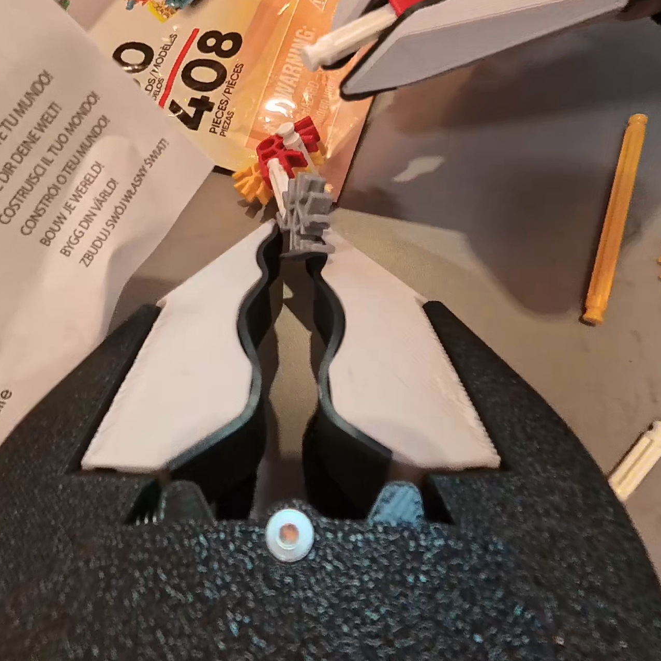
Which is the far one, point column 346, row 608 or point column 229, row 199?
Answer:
point column 229, row 199
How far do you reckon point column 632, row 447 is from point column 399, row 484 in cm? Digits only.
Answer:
12.6
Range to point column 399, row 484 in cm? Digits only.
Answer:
6.5
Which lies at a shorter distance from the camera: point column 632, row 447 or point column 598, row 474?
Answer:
point column 598, row 474
